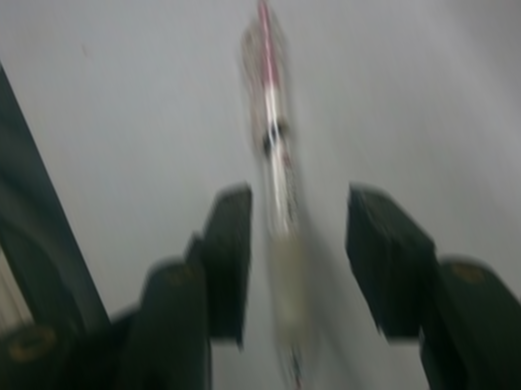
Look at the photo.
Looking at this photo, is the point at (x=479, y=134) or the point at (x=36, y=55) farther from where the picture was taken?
point at (x=36, y=55)
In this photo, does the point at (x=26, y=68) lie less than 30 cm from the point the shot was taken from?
yep
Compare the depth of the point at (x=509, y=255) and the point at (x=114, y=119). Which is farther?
point at (x=114, y=119)
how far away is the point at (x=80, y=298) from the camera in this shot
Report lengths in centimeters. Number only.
16.9
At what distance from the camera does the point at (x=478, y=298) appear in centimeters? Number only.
6.0
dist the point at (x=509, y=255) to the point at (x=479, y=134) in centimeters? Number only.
4.6
